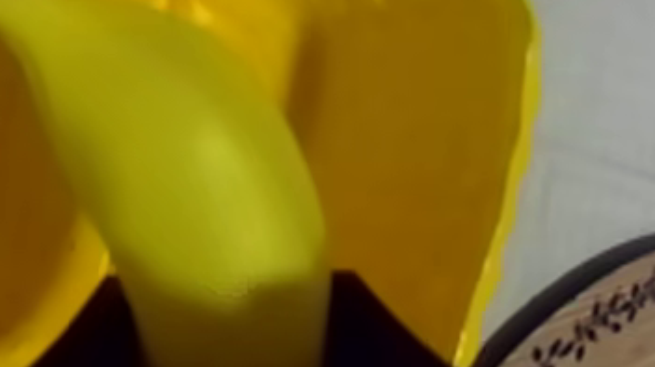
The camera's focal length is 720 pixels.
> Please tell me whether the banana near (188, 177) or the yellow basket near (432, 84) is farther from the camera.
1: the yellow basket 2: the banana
1: the yellow basket
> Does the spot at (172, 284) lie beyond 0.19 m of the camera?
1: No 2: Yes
1: No
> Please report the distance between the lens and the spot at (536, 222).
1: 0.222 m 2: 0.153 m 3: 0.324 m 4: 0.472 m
3: 0.324 m
